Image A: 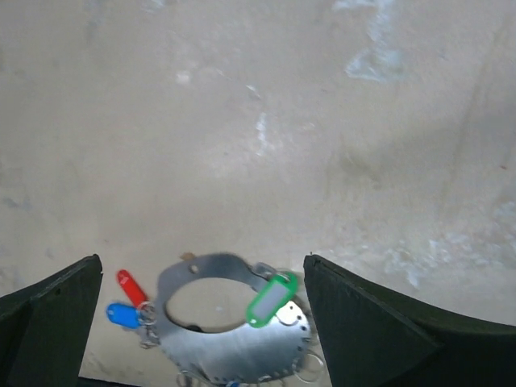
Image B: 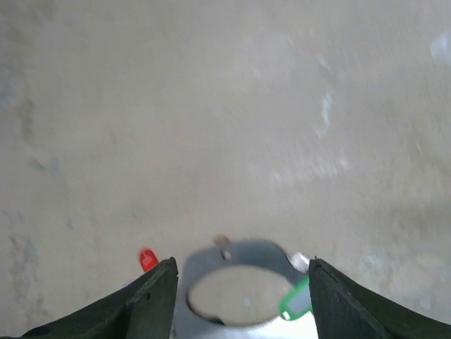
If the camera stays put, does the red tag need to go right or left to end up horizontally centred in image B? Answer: right
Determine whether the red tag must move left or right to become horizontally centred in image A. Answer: right
